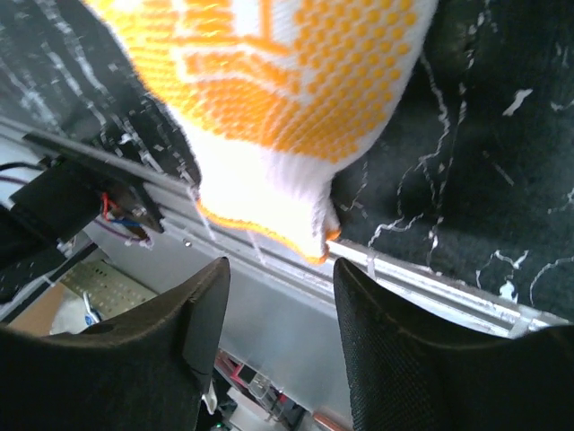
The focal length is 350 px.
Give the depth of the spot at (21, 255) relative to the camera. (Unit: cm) Approximately 28.6 centimetres.
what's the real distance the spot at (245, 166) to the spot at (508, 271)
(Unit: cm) About 11.3 centimetres apart.
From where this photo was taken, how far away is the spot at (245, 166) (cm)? The camera is 14.7 centimetres from the spot at (245, 166).
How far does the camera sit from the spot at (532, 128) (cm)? 9.5 centimetres from the camera.
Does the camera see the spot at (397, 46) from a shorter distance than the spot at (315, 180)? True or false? True
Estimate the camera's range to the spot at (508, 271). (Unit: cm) Approximately 13.6 centimetres.
